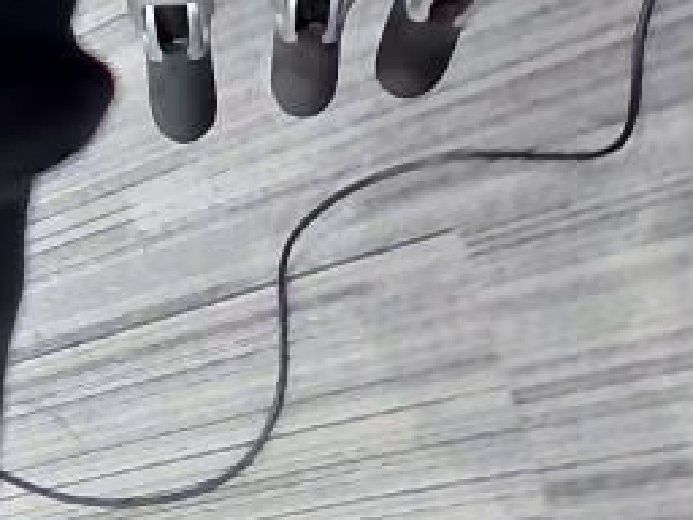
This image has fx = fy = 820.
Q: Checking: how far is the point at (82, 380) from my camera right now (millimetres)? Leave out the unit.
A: 688
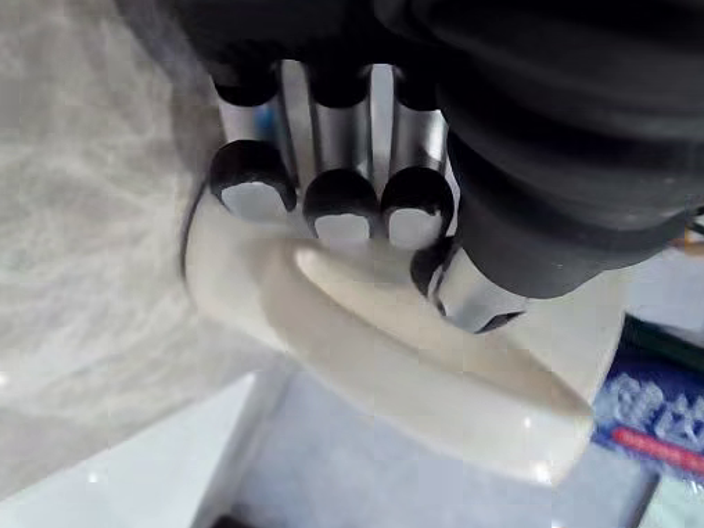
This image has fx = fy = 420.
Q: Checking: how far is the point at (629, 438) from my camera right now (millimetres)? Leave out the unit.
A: 132
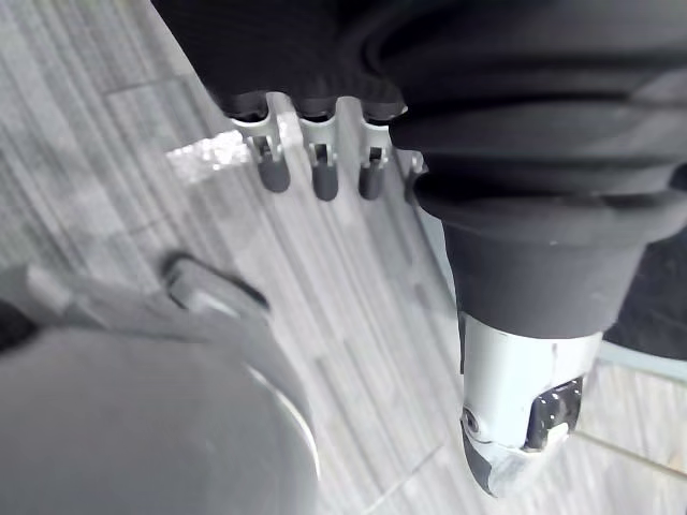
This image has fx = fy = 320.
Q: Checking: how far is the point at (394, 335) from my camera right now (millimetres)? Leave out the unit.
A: 736
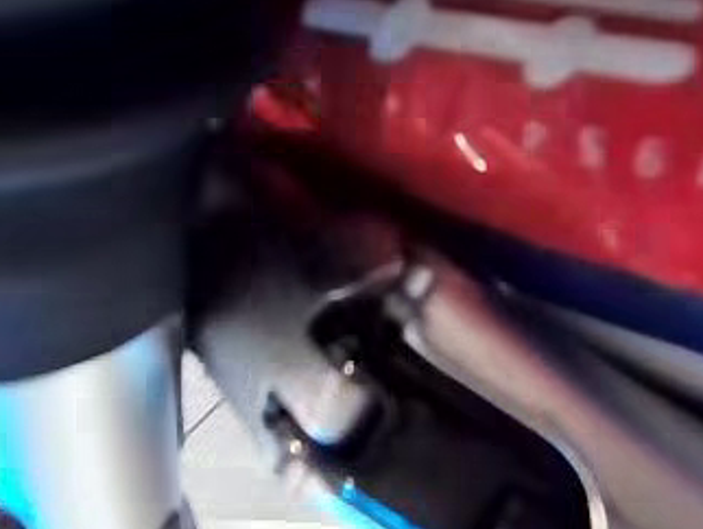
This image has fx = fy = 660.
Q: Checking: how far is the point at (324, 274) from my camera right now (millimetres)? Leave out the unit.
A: 71
